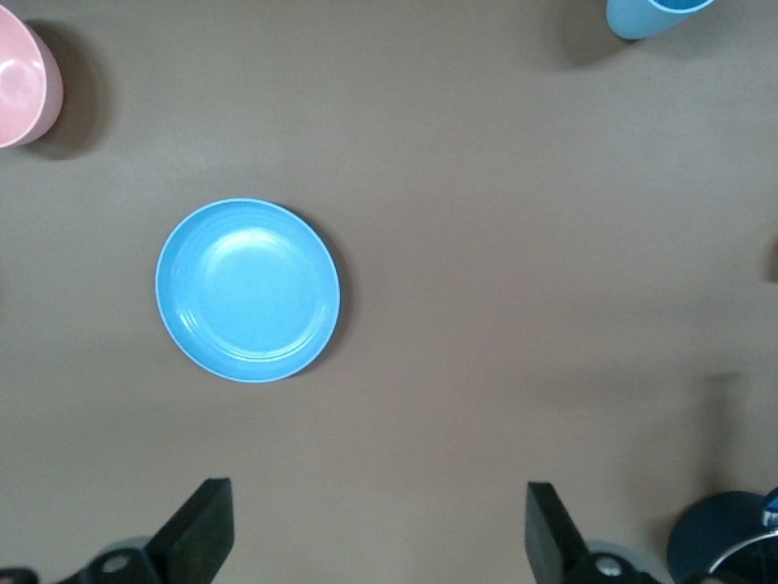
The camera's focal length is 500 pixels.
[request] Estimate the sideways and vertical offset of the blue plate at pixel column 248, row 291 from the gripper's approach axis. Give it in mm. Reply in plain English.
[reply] To line the gripper up with the blue plate at pixel column 248, row 291 in its own frame, it should move 171 mm left and 37 mm up.
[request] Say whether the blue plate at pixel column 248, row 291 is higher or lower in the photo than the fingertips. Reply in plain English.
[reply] The blue plate at pixel column 248, row 291 is higher in the photo.
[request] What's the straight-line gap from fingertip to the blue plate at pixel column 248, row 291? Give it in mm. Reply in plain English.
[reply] The blue plate at pixel column 248, row 291 sits 432 mm from the gripper's fingertips.
